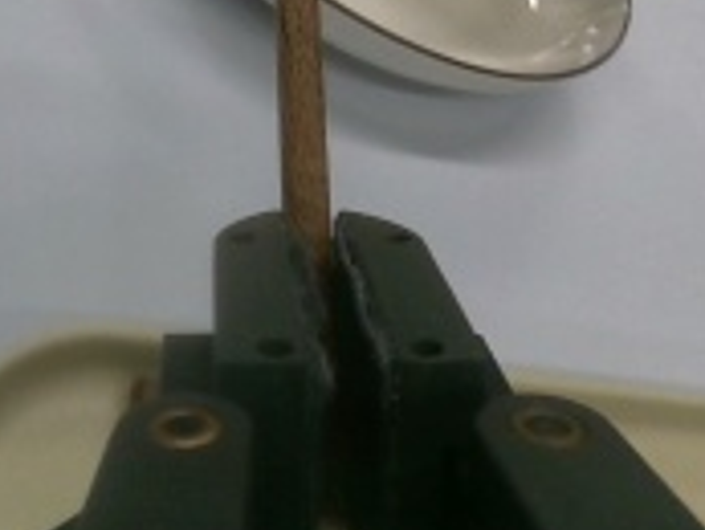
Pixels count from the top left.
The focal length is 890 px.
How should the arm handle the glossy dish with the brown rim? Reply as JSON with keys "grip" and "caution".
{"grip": "pinch the rim gently", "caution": "may be breakable, so move slowly and don't knock it"}
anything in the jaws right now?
Yes, the jaws are holding a thin brown wooden stick.
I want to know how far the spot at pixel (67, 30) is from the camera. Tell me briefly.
Depth: 219mm.
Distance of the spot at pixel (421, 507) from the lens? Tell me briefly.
Maybe 80mm.
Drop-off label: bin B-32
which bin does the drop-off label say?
Bin B-32
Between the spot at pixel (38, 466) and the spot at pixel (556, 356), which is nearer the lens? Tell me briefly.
The spot at pixel (38, 466) is closer to the camera.
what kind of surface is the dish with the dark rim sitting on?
A plain, pale whitish surface
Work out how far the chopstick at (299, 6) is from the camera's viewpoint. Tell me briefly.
Looks like 119mm.
